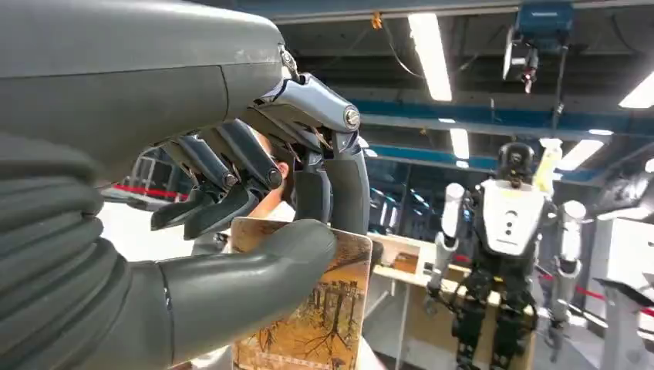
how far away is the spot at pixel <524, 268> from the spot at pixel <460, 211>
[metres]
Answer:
Roughly 0.42 m
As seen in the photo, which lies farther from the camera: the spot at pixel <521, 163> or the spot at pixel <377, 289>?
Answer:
The spot at pixel <377, 289>
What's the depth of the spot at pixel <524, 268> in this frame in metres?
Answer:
Roughly 1.71 m
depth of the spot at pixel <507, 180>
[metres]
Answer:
Roughly 1.84 m
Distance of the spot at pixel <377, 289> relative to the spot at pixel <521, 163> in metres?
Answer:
Roughly 1.41 m
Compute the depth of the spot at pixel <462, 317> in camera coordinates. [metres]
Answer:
Roughly 1.81 m
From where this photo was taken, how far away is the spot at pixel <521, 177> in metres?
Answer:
Roughly 1.81 m
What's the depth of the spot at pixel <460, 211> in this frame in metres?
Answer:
Roughly 1.84 m
